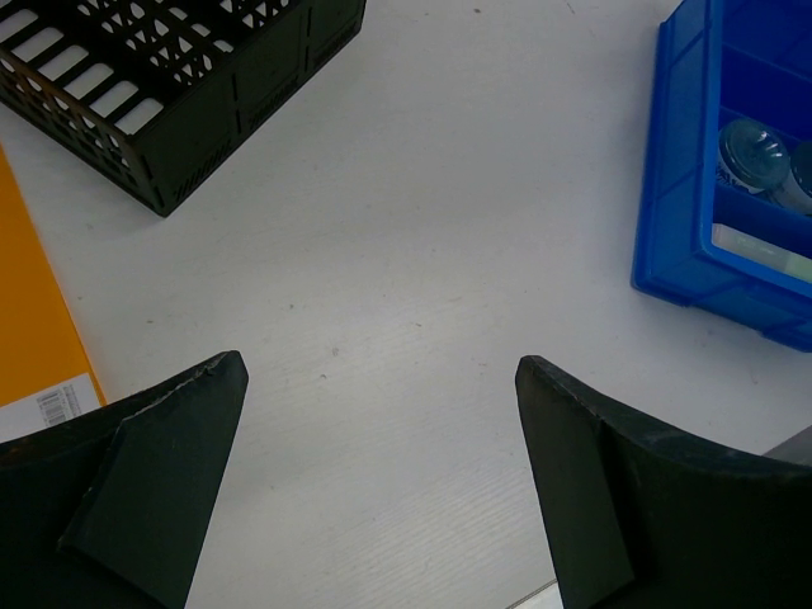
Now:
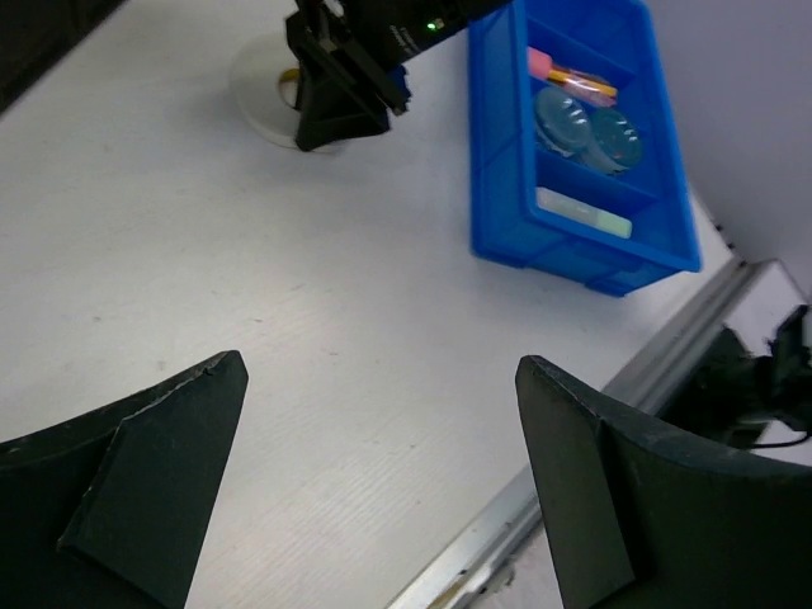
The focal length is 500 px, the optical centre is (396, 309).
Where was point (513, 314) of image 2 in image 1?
[670, 352]
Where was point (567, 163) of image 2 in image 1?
[754, 200]
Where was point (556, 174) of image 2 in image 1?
[739, 211]
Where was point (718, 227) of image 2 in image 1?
out of view
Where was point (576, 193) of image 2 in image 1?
[762, 233]
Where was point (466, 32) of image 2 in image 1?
[652, 62]
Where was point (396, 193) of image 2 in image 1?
[560, 220]
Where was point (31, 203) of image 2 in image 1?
[256, 208]
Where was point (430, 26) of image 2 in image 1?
moved
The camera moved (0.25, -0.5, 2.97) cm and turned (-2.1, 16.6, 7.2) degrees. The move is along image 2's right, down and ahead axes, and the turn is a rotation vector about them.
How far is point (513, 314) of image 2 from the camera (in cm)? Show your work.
Match in image 1: (670, 352)
Lens distortion: small
Without the rotation = (670, 352) rotated by (2.1, -16.6, -7.2) degrees = (505, 308)
Parallax in x = 505 - 513 = -8 px, too small to triangulate
Depth: about 44.1 cm
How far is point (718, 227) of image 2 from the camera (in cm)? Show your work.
Match in image 1: out of view, so can't triangulate
Depth: about 69.3 cm
